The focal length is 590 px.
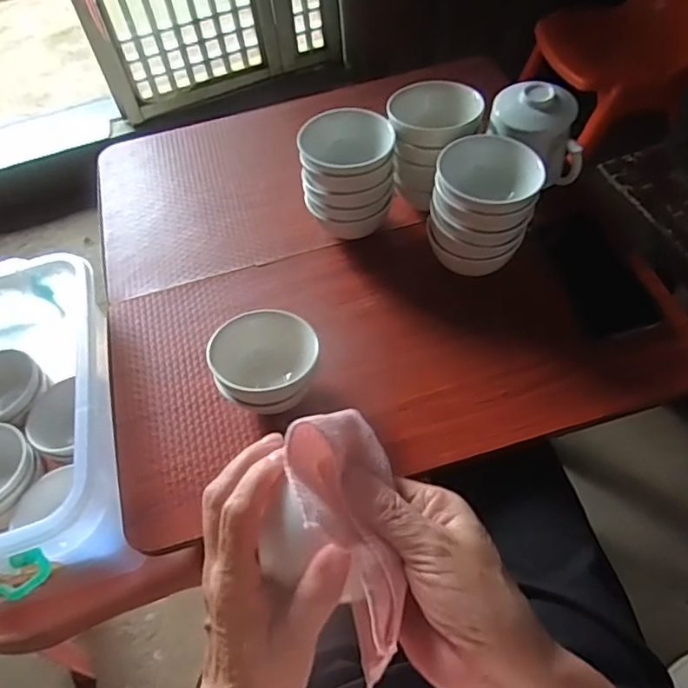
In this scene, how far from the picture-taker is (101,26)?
1306mm

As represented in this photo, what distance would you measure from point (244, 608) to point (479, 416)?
0.325 m

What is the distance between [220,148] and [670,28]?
0.960 m

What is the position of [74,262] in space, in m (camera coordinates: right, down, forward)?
(-0.284, -0.086, 0.620)

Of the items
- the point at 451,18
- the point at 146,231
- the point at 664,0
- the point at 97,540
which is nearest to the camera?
the point at 97,540

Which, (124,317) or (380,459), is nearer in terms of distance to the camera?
(380,459)

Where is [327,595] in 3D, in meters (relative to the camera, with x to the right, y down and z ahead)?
(-0.008, 0.125, 0.293)

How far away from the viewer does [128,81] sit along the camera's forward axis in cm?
140.7

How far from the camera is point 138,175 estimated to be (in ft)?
2.571

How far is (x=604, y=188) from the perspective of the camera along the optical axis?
734mm

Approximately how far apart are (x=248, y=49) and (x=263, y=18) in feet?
0.276

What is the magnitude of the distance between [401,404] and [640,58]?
103.7cm

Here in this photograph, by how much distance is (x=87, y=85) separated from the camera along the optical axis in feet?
6.005

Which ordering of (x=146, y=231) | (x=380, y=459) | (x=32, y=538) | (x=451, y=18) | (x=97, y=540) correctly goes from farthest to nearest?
(x=451, y=18) > (x=146, y=231) > (x=97, y=540) > (x=32, y=538) > (x=380, y=459)

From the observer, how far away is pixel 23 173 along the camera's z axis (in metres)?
1.491

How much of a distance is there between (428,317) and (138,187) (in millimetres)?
424

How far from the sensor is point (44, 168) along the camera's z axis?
151.4 centimetres

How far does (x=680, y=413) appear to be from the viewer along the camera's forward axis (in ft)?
3.411

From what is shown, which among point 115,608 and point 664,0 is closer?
point 115,608

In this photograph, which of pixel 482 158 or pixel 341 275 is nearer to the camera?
pixel 482 158

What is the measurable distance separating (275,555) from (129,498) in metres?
0.275

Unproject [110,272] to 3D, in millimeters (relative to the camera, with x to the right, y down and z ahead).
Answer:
(-271, -83, 683)

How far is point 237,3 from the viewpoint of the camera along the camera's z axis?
137.2 cm
